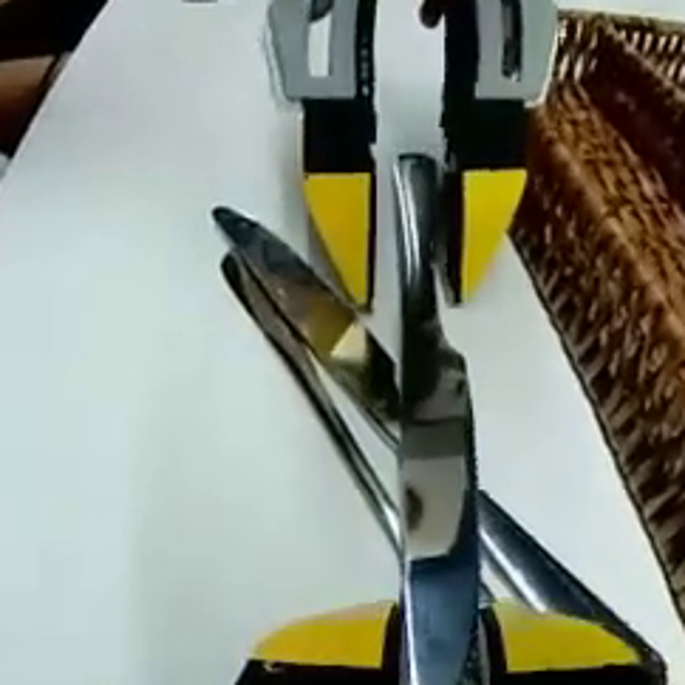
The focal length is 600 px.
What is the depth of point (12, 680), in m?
0.116
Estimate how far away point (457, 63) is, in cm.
16.9
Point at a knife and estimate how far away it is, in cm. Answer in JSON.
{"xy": [440, 598], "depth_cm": 12.9}
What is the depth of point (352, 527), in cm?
15.7
